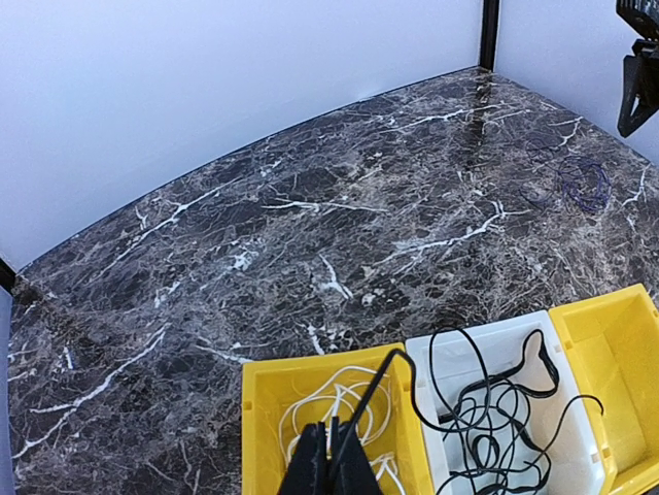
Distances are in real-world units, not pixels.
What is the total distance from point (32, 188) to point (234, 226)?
1.231ft

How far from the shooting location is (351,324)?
34.7 cm

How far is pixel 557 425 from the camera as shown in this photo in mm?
201

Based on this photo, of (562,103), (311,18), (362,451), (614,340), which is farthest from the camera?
(562,103)

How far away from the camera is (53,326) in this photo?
0.39 meters

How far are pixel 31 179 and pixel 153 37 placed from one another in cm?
30.6

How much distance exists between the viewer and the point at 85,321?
15.39 inches

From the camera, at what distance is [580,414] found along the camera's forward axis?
181 millimetres

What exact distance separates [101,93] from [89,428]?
462 mm

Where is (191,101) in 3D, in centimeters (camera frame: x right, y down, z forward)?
(-21.4, -24.2, 52.1)

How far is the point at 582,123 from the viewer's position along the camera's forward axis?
0.54 m

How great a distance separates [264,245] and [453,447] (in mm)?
307

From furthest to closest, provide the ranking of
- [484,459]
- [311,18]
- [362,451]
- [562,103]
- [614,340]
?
[562,103]
[311,18]
[614,340]
[484,459]
[362,451]

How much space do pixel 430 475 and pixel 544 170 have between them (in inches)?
18.42

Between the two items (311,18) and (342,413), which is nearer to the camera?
(342,413)

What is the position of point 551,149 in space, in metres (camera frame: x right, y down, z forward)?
(0.387, -0.167, 0.491)

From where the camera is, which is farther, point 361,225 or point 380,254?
point 361,225

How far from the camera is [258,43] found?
0.52 metres

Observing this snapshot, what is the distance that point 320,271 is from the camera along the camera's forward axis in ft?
1.29

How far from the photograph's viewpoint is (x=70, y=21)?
0.34 m

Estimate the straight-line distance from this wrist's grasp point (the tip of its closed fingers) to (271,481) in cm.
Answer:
16.5

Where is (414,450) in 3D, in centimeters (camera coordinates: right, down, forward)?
(5.9, 12.6, 19.2)

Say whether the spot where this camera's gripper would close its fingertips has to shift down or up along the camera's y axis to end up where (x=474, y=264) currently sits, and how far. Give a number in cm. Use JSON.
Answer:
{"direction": "up", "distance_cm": 3.7}

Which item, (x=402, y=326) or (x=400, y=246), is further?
(x=400, y=246)

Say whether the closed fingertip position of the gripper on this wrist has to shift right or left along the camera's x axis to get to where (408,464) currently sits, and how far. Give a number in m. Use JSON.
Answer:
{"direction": "right", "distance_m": 0.053}

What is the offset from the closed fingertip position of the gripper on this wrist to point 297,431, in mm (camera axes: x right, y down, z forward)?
(-22, 97, 174)

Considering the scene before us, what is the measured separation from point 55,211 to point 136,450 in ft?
1.46
